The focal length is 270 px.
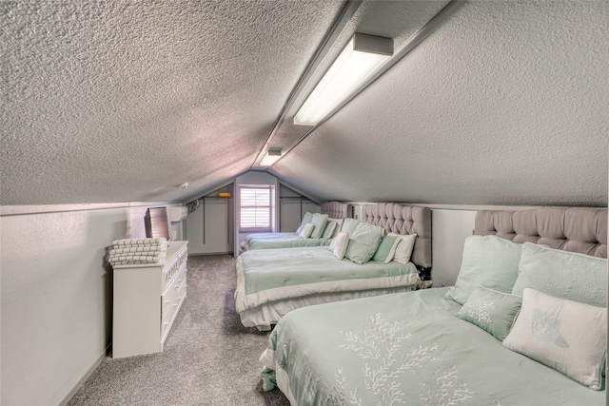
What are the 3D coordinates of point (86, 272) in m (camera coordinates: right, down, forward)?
(-1.65, 0.53, 2.05)

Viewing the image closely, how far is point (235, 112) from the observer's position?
164cm

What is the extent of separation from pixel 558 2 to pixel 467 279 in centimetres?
172

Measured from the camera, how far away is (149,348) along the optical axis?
233cm

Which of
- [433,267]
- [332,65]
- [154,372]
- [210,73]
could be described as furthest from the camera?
[433,267]

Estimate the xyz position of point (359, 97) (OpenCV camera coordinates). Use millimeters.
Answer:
(328, -633, 1628)

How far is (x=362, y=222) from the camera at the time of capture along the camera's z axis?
3.70 meters

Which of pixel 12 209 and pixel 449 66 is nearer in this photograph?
pixel 449 66

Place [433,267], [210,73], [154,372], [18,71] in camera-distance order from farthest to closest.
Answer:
[433,267] > [154,372] > [210,73] > [18,71]

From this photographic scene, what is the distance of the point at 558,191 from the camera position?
1.72m

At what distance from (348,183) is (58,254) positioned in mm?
3037

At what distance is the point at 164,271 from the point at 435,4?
2636 millimetres

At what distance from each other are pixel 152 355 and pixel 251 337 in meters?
0.85

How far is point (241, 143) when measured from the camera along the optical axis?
2.64 meters

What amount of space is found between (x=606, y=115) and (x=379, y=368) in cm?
139

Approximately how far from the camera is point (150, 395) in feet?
6.01

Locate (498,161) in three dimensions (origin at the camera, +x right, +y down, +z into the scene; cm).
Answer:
(121, -26, 169)

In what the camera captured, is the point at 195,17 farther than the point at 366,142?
No

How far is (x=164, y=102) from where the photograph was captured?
1069 mm

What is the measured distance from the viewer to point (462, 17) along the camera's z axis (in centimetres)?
89

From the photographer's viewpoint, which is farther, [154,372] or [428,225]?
[428,225]

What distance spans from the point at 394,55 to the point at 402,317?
1.49m

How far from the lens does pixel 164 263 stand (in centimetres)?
244
